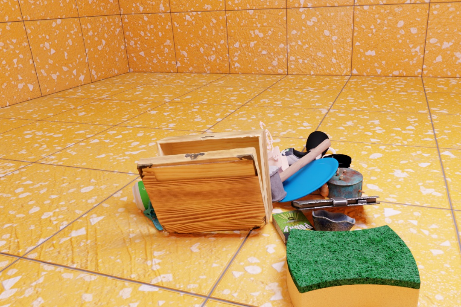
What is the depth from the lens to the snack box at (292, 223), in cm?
99.1
